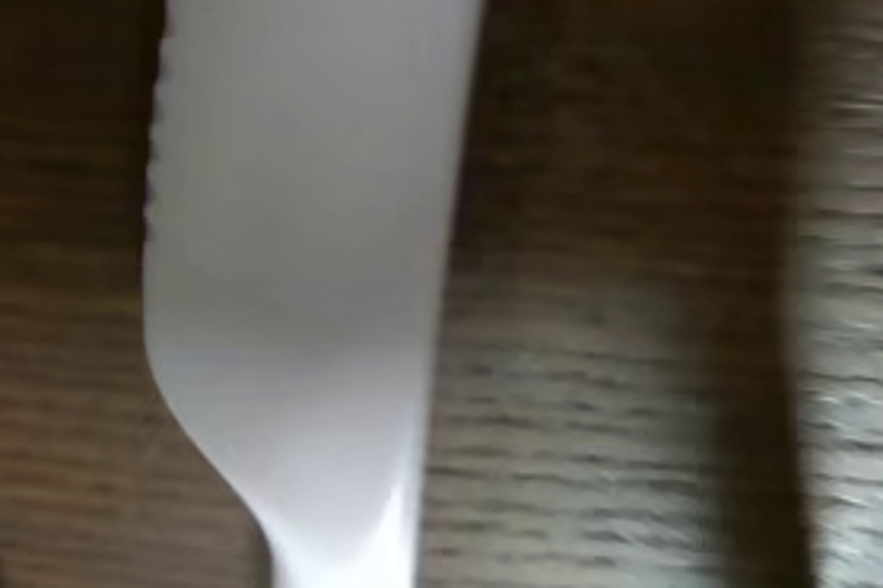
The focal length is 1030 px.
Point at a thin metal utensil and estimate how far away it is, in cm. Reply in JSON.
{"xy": [322, 7], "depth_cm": 7.2}
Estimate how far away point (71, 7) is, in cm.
7.3
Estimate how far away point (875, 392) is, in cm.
8.4
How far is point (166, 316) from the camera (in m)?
0.08
